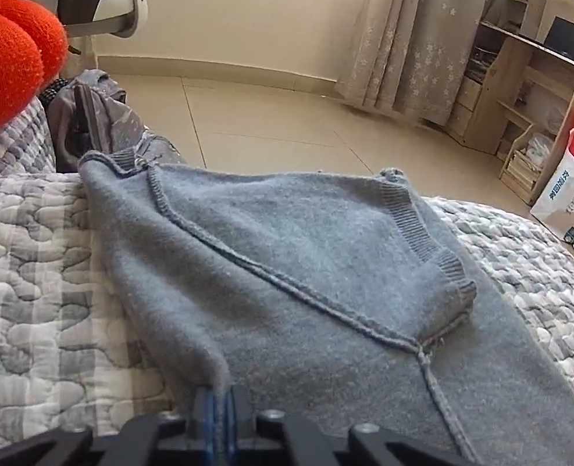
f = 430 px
the surface at [217, 370] vs the surface at [263, 50] farther: the surface at [263, 50]
Distance (the surface at [45, 125], the surface at [217, 370]): 54 cm
nearer to lens (the surface at [170, 382] / the surface at [231, 10]): the surface at [170, 382]
